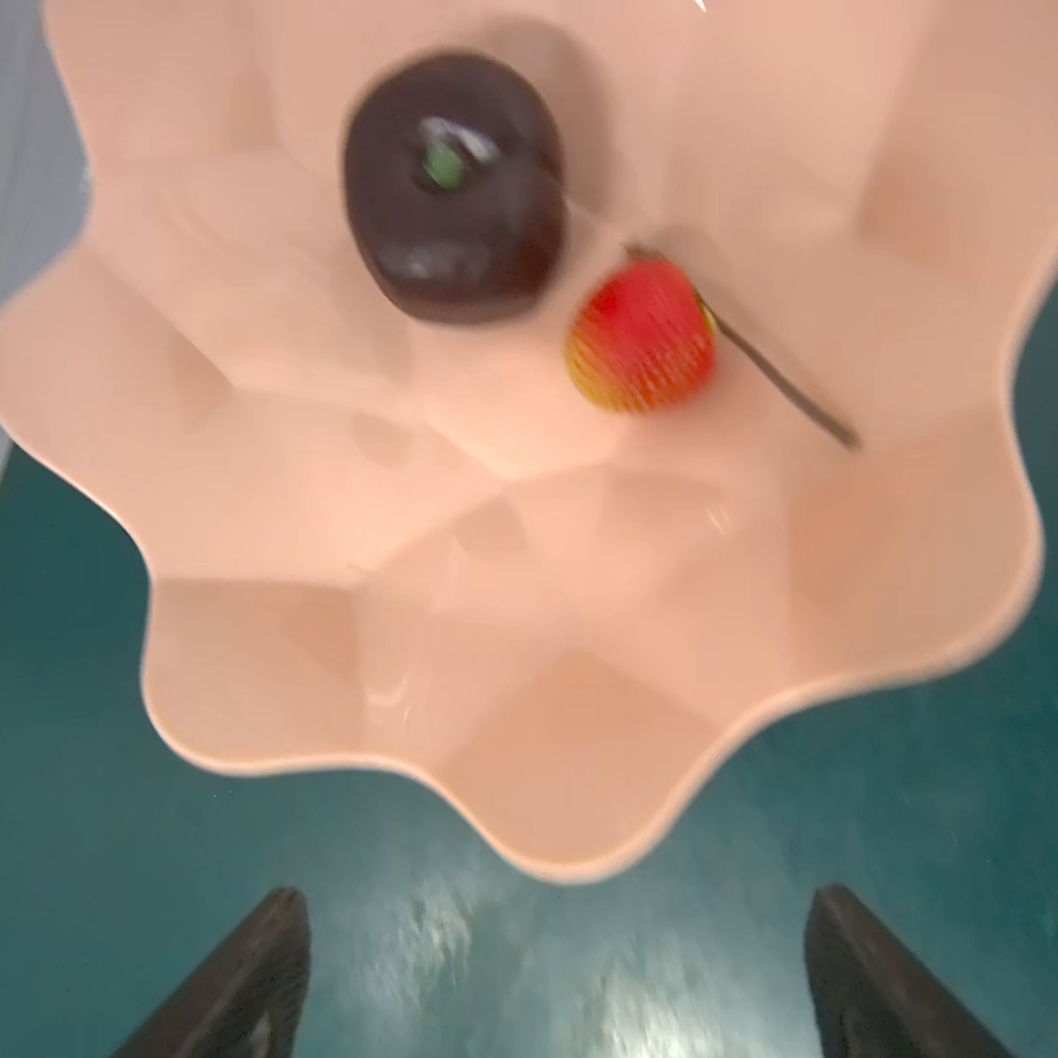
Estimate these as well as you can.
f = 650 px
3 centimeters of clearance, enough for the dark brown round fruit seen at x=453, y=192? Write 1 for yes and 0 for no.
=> 0
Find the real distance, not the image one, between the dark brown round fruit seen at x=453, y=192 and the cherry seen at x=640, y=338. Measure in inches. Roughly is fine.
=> Roughly 2 inches in a straight line.
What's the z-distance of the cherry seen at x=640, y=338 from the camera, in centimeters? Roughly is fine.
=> Depth: 17 centimeters.
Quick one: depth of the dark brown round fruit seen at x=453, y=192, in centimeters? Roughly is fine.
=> It's about 16 centimeters away.
